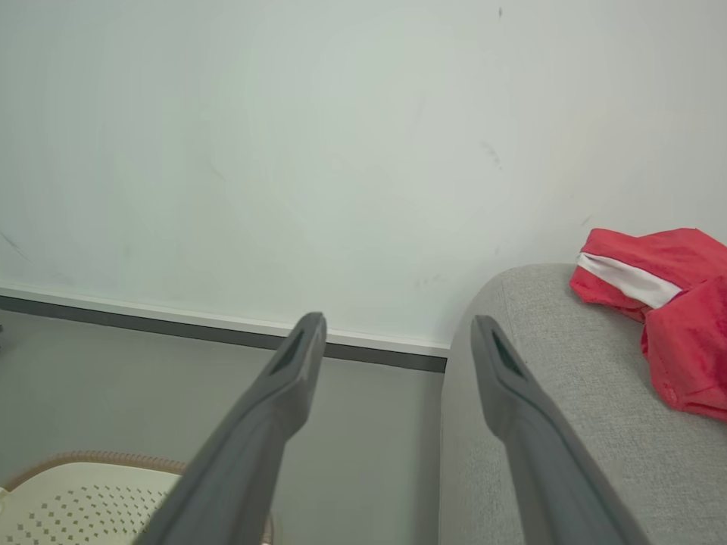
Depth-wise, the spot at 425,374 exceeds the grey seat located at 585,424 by 0.496 m.
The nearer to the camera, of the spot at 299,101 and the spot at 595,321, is the spot at 595,321.
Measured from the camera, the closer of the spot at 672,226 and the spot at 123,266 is the spot at 672,226.
